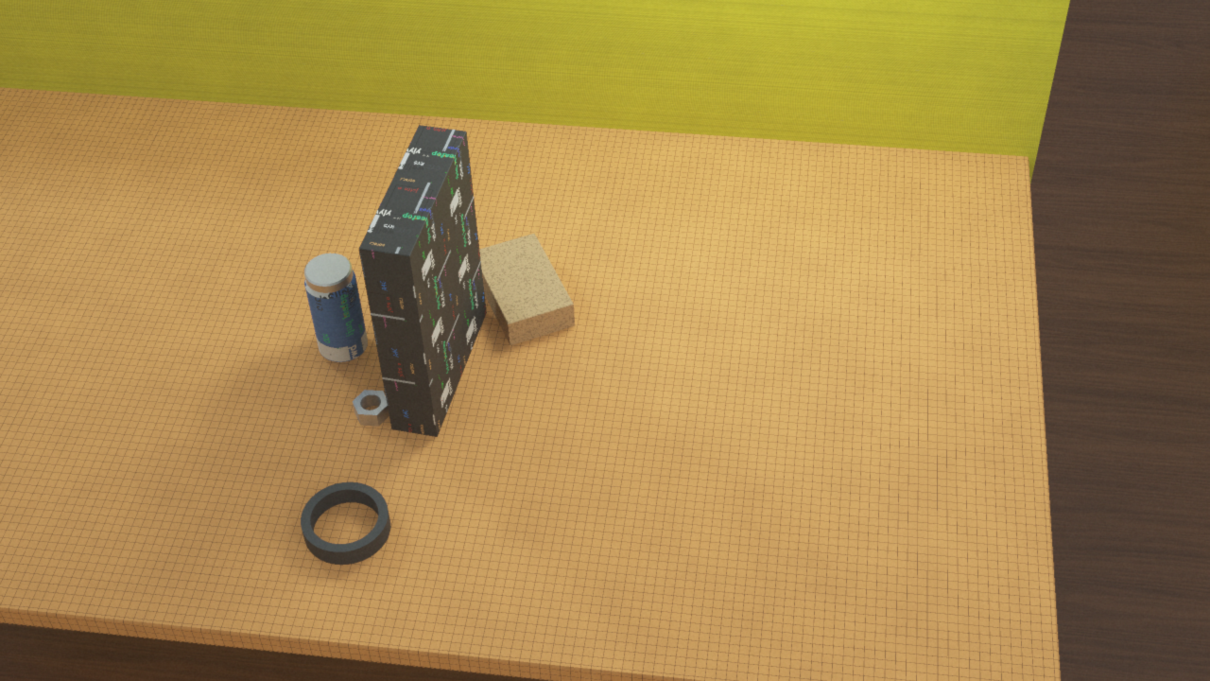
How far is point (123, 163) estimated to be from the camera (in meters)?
2.302

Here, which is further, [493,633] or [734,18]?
[734,18]

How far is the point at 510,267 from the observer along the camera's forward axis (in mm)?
2082

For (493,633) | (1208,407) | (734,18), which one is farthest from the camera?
(1208,407)

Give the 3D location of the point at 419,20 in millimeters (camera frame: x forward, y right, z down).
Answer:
(2236, -252, -434)

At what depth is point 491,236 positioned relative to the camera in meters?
2.180

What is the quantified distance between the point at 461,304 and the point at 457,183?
0.165 m

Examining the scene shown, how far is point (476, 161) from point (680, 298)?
1.272 feet

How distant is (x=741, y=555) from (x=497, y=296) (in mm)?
468

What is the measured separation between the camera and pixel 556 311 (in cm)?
203.2

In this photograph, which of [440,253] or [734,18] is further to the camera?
[734,18]

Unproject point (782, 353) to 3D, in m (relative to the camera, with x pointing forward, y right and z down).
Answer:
(2.023, 0.218, 0.016)

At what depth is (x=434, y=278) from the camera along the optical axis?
6.006 feet

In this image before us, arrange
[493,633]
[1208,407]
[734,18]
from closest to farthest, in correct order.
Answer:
[493,633]
[734,18]
[1208,407]

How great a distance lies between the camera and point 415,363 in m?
1.854

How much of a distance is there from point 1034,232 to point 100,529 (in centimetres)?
197.6

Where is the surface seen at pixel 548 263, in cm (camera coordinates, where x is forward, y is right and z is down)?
(208.5, -7.1, -9.7)

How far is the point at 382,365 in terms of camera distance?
1.870 metres

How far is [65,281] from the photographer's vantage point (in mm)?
2142

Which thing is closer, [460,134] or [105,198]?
[460,134]

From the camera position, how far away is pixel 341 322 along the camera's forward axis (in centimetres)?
197.4

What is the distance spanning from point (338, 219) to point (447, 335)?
373mm

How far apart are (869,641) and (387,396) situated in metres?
0.613
